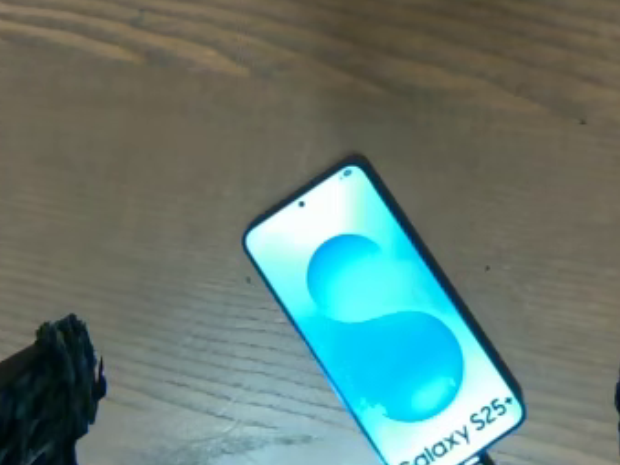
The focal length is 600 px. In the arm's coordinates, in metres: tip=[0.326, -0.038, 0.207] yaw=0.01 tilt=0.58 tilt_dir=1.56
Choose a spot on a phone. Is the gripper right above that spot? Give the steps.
Phone: at (419, 376)
Spot straight below the gripper: (349, 281)
Gap right in the image: about 0.036 m
Gap up in the image: about -0.045 m
Image right, in the arm's axes = (cos(yaw), sin(yaw)) = (cos(0.01), sin(0.01)) = (1.000, 0.010)
Image up, in the arm's axes = (-sin(yaw), cos(yaw)) = (-0.010, 1.000)
Move = gap right * image right + gap up * image up = 0.036 * (1.000, 0.010) + (-0.045) * (-0.010, 1.000) = (0.036, -0.045) m
Target = tip + move = (0.326, -0.038) + (0.036, -0.045) = (0.362, -0.083) m
Length of the move = sqrt(0.036^2 + (-0.045)^2) = 0.058 m
Lined up (within 0.02 m)? 0.058 >= 0.02, so no
